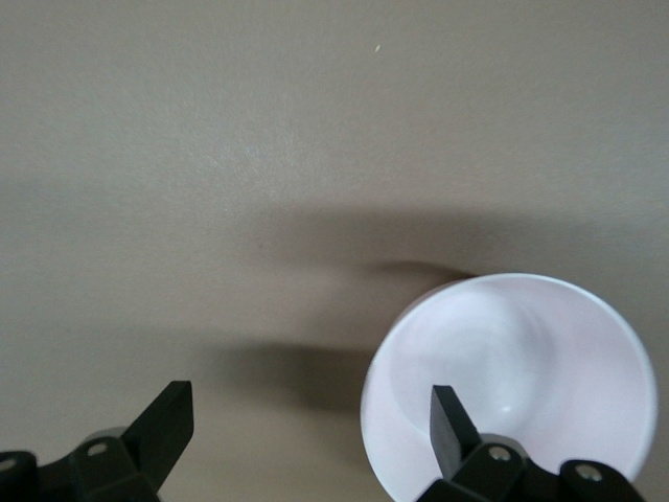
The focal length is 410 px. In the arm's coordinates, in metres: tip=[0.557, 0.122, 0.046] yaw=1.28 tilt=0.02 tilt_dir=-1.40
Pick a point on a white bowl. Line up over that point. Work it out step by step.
White bowl: pixel (547, 368)
Where the gripper would land: (320, 360)
Gap right in the image: about 0.118 m
Gap up in the image: about -0.002 m
Image right, in the arm's axes = (cos(yaw), sin(yaw)) = (cos(1.28), sin(1.28)) = (0.287, 0.958)
Image up, in the arm's axes = (-sin(yaw), cos(yaw)) = (-0.958, 0.287)
Move = gap right * image right + gap up * image up = 0.118 * (0.287, 0.958) + (-0.002) * (-0.958, 0.287) = (0.036, 0.112) m
Goal = tip + move = (0.557, 0.122) + (0.036, 0.112) = (0.593, 0.234) m
Distance to move = sqrt(0.036^2 + 0.112^2) = 0.118 m
Lined up already (within 0.02 m)? 0.118 >= 0.02, so no
